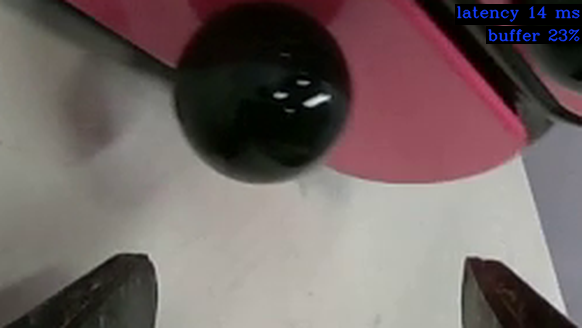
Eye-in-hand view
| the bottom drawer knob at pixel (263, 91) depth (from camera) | 14.2 centimetres |
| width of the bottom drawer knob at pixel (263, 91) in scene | 2.8 centimetres |
